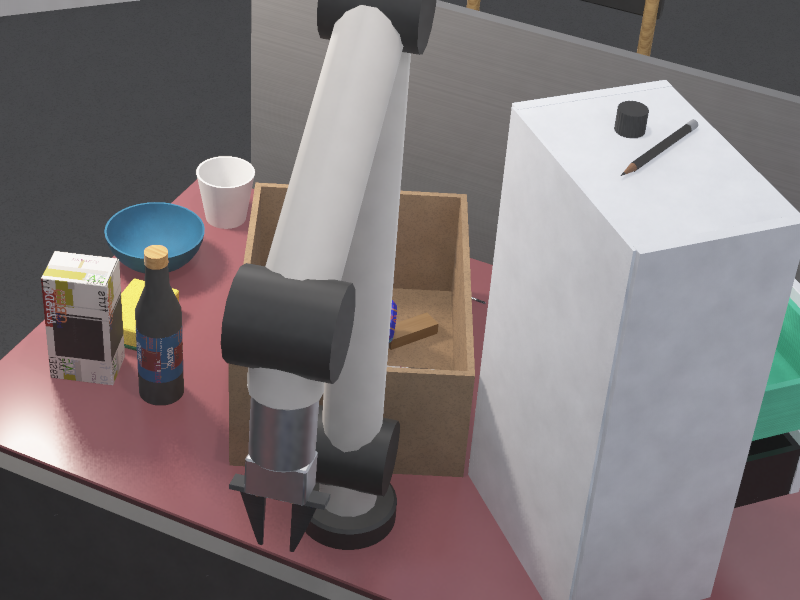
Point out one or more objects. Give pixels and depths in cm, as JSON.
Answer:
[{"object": "box", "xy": [83, 317], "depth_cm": 206.0}, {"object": "bowl", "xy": [154, 230], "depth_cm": 238.6}]

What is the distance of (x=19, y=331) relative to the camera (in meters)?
3.30

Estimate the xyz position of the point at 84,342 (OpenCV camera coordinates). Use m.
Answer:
(-0.417, 0.056, 2.085)

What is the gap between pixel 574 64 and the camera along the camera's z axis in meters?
2.35

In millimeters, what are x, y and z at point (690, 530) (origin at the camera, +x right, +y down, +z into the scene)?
(330, 262, 1792)

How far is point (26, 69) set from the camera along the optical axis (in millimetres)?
4163

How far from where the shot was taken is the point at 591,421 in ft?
5.43

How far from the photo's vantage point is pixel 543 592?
1.86m

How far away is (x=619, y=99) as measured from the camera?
1.73m

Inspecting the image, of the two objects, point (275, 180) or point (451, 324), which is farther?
point (275, 180)

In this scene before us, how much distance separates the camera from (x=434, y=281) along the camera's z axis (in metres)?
2.32

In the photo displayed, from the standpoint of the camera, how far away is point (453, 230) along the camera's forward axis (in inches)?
89.29

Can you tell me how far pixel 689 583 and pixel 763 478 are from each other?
0.501 feet

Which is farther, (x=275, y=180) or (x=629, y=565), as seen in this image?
(x=275, y=180)

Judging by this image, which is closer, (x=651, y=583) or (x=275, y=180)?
(x=651, y=583)

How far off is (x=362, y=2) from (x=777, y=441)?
0.74 meters

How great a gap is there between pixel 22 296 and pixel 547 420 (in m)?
1.91

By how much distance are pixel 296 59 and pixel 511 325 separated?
3.017 feet
